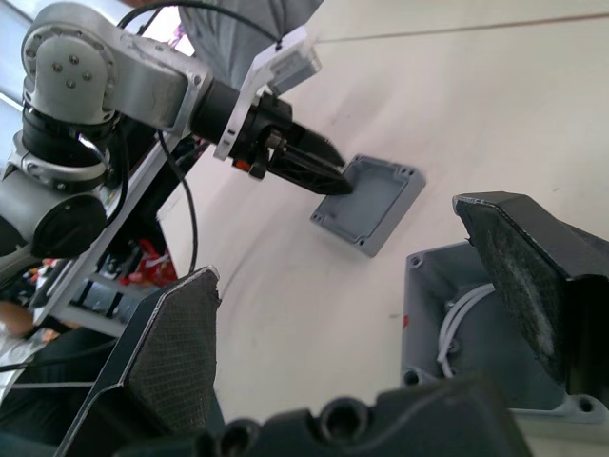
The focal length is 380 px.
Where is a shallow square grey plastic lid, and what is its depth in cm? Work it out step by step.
Pixel: (364, 216)
Endpoints: (342, 237), (395, 162)
Size in pixels = √((395 − 342)² + (237 − 162)²) = 92 px
Physical size ≈ 7.2 cm
Distance from the camera = focal length × physical size / size in pixels = 380 × 7.2 / 92 = 29.7 cm
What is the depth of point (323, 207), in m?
0.320
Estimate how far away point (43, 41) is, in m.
0.229
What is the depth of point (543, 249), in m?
0.065
